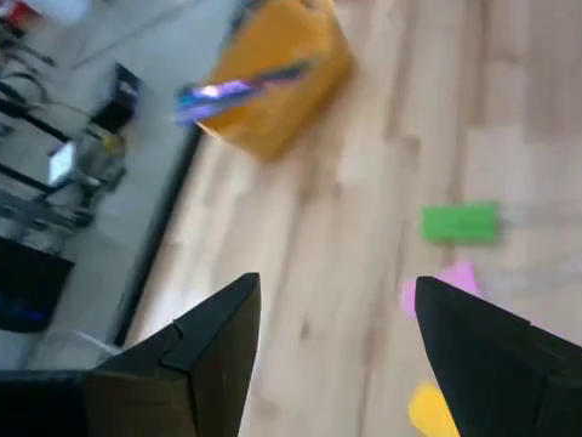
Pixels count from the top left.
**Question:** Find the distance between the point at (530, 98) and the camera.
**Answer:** 331 millimeters

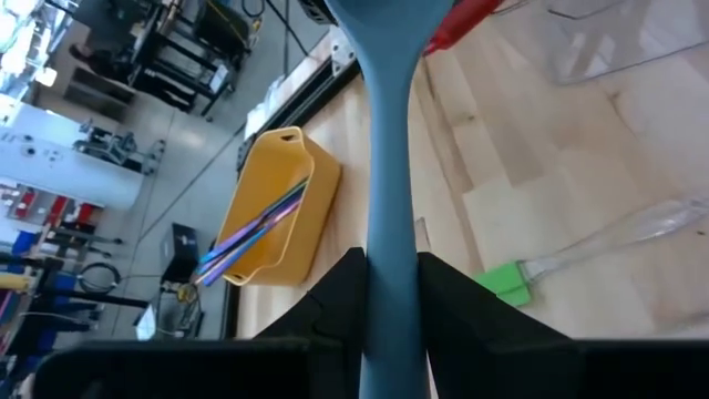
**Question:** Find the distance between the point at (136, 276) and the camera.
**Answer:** 3917 millimeters

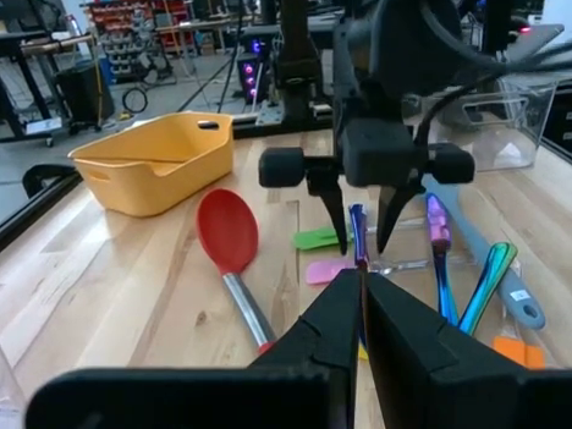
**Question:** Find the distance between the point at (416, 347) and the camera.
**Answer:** 64 millimeters

